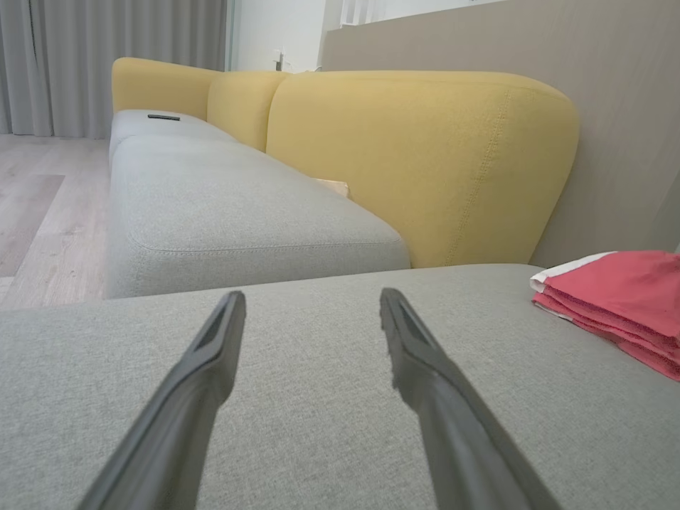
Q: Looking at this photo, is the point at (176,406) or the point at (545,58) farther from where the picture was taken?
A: the point at (545,58)
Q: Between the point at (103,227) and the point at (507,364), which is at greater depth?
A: the point at (103,227)
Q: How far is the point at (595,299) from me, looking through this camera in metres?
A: approximately 0.400 m
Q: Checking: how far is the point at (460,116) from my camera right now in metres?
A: approximately 0.711 m
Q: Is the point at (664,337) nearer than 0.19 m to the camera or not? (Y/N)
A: N
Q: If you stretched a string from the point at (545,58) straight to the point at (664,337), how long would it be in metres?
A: approximately 0.782 m
